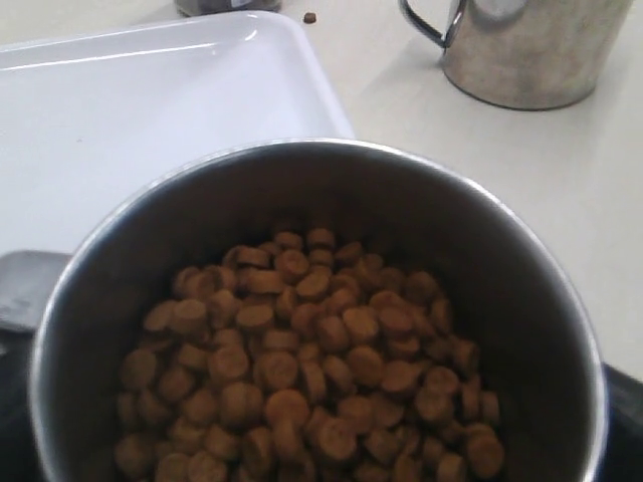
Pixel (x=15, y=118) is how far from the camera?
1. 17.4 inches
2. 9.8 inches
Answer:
2
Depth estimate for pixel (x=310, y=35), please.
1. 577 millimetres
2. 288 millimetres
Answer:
2
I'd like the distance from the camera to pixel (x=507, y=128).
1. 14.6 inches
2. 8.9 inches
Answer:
2
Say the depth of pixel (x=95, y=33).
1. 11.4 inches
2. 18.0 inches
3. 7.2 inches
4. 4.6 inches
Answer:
1
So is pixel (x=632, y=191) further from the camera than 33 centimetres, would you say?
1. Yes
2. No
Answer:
2
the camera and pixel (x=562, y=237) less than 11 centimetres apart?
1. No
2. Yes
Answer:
1
